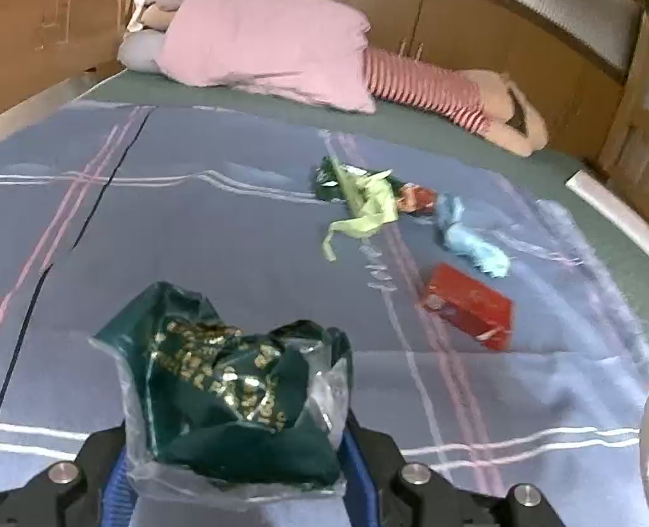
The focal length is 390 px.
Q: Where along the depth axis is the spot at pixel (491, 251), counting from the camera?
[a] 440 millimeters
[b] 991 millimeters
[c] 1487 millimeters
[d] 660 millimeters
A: a
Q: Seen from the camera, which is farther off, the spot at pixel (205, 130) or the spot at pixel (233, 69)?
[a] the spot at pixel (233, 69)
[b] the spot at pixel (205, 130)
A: a
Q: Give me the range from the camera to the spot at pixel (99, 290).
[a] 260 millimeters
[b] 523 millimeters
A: a
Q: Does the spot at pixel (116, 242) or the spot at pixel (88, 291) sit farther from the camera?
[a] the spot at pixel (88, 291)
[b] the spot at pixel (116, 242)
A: b
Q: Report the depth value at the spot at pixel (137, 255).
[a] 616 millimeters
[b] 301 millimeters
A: b
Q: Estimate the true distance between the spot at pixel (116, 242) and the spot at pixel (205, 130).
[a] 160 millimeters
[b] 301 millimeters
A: b
